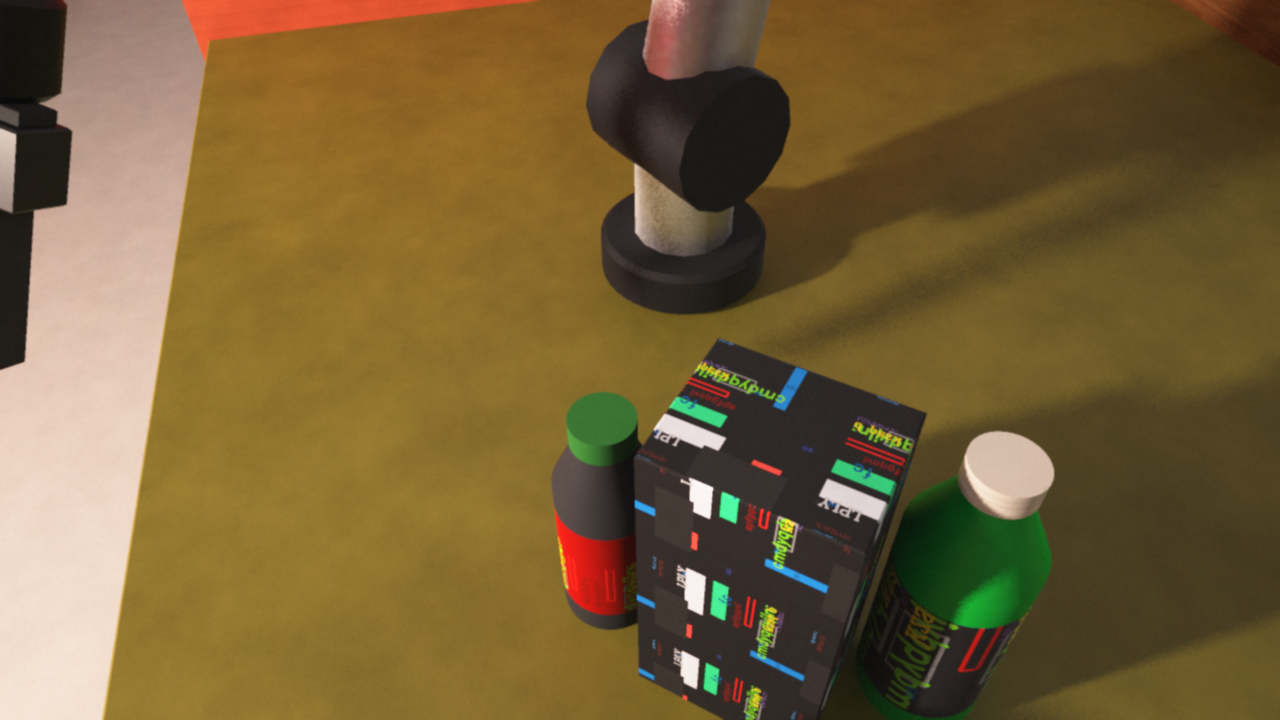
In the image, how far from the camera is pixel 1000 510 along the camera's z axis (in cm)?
31.6

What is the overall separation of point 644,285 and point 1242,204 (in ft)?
1.599

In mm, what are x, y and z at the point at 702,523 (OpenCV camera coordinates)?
(22, 59, 320)

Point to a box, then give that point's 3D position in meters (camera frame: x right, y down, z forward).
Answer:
(762,531), at (0.042, 0.059, 0.305)

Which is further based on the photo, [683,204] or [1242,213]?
[1242,213]

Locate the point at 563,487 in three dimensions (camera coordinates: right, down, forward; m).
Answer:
(-0.033, 0.056, 0.389)

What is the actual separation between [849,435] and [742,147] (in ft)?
0.905

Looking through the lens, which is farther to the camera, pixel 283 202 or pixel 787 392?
pixel 283 202

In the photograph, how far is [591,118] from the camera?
1.917ft

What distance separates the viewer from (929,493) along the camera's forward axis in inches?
13.96

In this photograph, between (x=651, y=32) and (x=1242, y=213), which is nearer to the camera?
(x=651, y=32)

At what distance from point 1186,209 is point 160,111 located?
94.58 inches

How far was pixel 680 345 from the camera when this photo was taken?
1.958ft

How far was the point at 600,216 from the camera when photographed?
27.58 inches

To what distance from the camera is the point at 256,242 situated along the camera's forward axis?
0.681m

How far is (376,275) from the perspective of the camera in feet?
2.138

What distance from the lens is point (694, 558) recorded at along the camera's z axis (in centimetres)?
33.8

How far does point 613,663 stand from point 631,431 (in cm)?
13.9
